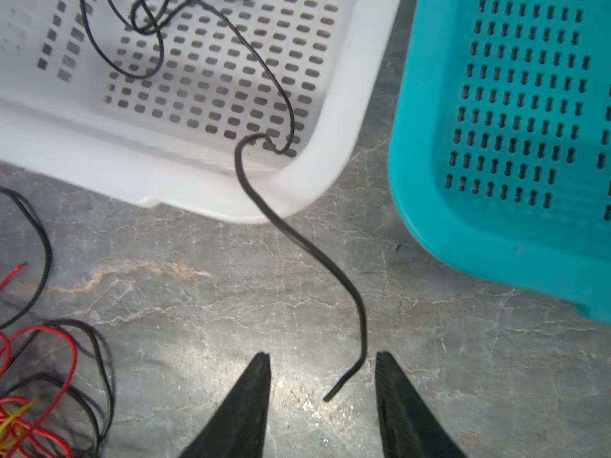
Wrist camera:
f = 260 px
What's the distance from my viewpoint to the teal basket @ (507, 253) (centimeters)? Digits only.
7.3
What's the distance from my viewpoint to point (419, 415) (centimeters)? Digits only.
6.3
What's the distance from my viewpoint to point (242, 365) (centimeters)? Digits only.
19.6
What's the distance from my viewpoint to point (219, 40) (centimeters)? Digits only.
19.7
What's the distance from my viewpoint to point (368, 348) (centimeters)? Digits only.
17.9
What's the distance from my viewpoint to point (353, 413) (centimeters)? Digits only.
18.0
